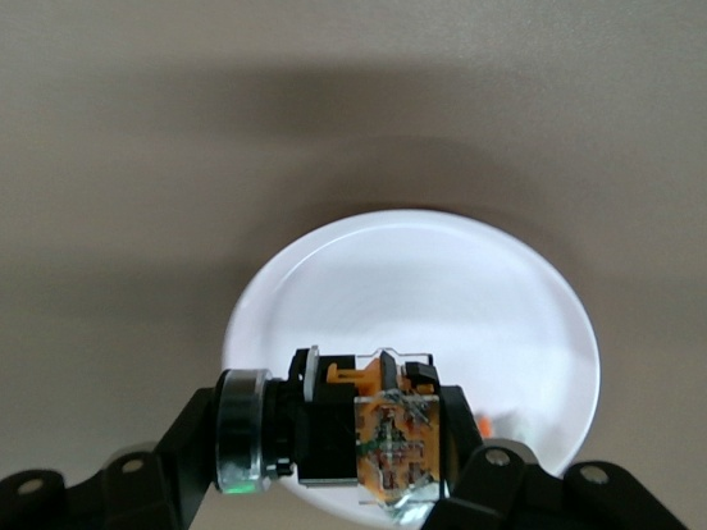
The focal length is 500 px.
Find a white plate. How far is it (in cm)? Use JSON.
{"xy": [411, 281], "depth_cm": 24.0}
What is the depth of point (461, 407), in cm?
13.7
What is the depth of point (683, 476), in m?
0.269
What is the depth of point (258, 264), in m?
0.252
